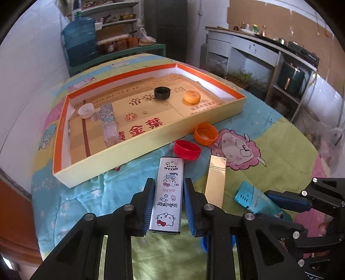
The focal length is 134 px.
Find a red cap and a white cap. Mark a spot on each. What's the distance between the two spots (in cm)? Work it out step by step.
Red cap: at (186, 149), depth ≈ 13.3 cm
White cap: at (86, 110), depth ≈ 19.2 cm
Difference in the image plane ≈ 17.5 cm
Depth difference = 19.2 - 13.3 = 5.9 cm
Distance = √(difference in the image plane² + depth difference²) = √(17.5² + 5.9²) = 18.5 cm
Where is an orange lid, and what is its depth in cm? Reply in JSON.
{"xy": [191, 96], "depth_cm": 22.1}
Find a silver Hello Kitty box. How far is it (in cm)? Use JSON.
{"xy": [168, 196], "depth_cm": 11.0}
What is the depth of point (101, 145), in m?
0.164
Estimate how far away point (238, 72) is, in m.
1.206
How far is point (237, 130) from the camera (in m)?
0.184
